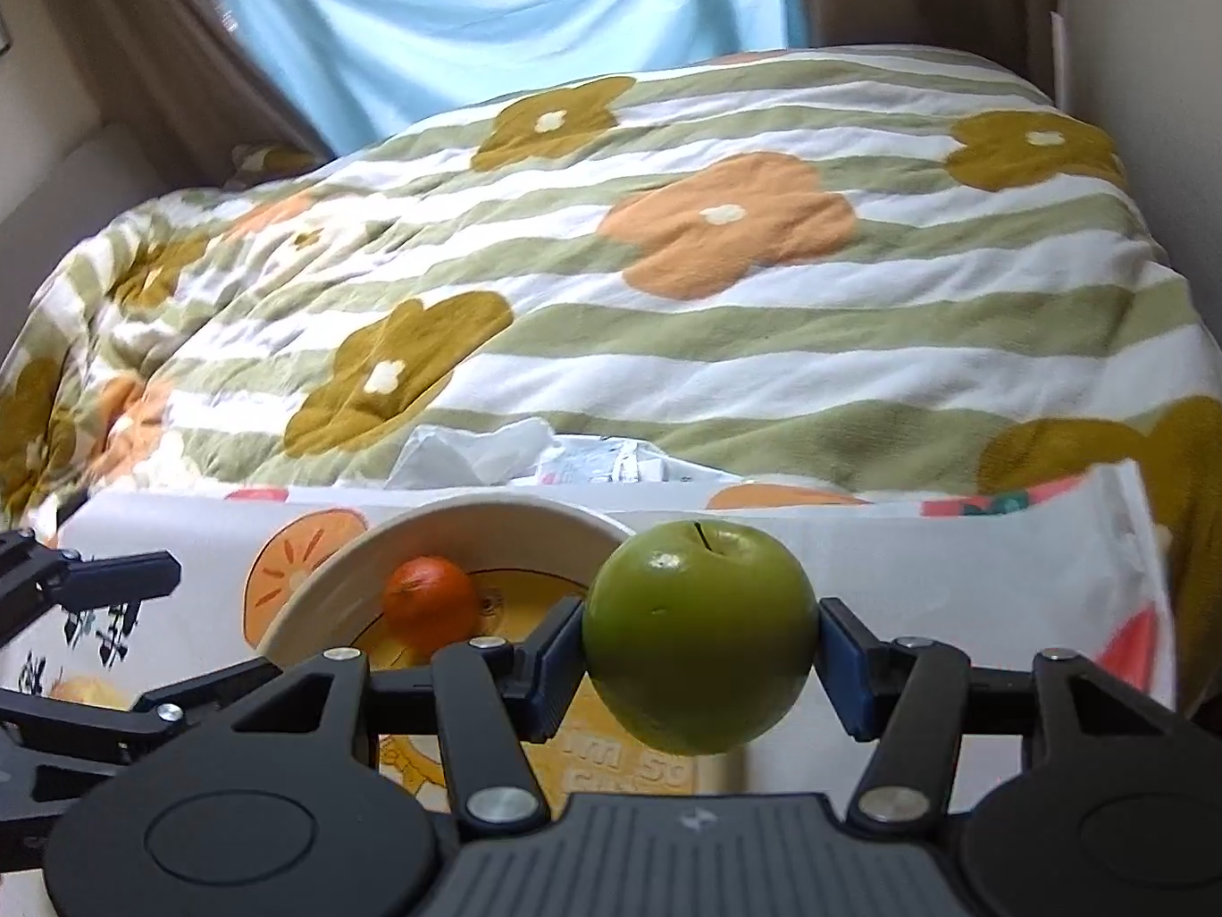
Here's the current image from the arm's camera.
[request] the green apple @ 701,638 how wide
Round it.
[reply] Roughly 5 centimetres
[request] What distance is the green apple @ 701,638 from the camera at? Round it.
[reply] Roughly 12 centimetres
